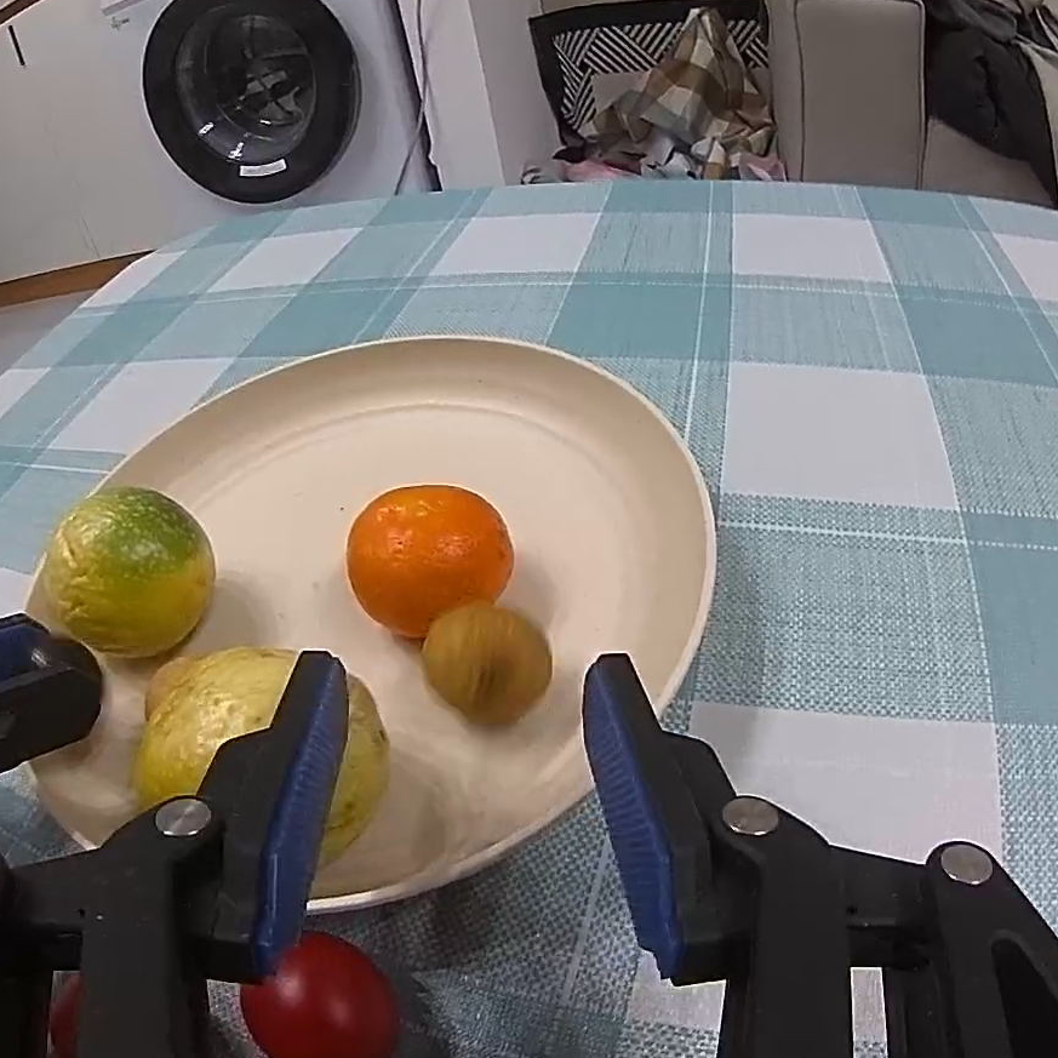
Would you say the brown-green round fruit at (486, 661) is farther from the viewer than the washing machine at (257, 53), or closer to the viewer?
closer

In the photo, is the washing machine at (257, 53) further right or further left than the cream plate at (594, 485)?
left

If the washing machine at (257, 53) stays put, which way does the brown-green round fruit at (486, 661) go to reach it, right or left?
left

camera-relative depth of the washing machine at (257, 53) versus the red tomato at (324, 1016): farther or closer?
farther

